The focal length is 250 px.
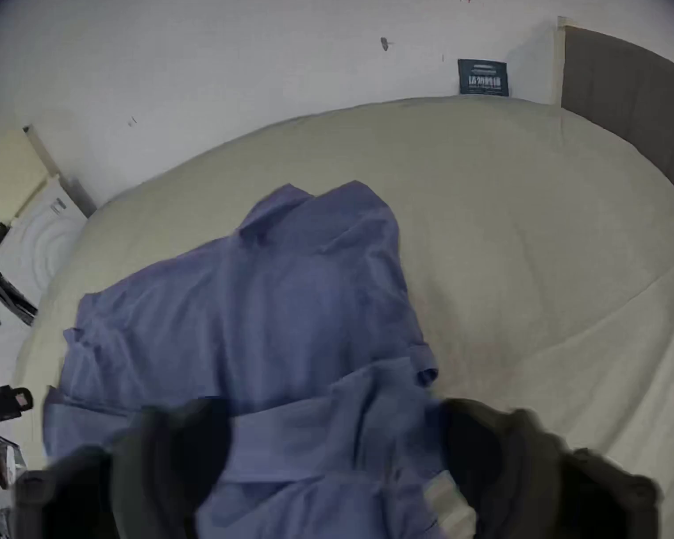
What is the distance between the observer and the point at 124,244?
1.510 feet

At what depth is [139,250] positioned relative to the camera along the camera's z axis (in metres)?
0.408

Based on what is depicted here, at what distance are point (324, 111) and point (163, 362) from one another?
79.4cm

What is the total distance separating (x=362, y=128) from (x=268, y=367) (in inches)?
19.88

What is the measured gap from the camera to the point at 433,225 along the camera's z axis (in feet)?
0.835

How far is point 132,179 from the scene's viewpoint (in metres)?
0.884

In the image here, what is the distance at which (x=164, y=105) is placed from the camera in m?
0.661

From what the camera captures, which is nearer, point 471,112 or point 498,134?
point 498,134

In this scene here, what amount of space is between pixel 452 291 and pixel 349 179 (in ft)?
0.750

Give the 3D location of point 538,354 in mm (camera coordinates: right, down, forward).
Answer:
(155, 62, 144)

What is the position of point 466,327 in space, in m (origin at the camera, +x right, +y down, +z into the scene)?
(0.102, 0.044, 0.177)

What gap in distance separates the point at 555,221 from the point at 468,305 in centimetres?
16.9

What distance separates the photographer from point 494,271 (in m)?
0.201

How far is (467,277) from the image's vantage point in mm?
205

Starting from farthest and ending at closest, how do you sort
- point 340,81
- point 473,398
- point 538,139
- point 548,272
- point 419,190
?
point 340,81 → point 538,139 → point 419,190 → point 548,272 → point 473,398

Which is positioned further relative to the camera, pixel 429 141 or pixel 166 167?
pixel 166 167

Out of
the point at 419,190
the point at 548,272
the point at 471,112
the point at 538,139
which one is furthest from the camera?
the point at 471,112

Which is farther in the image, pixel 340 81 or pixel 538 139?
pixel 340 81

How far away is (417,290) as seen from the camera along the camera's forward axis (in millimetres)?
210

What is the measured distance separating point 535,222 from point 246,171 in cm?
50.8

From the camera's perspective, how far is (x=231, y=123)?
0.738m

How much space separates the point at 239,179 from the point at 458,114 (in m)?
0.499

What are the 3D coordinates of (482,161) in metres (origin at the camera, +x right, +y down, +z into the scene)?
(0.215, -0.164, 0.315)
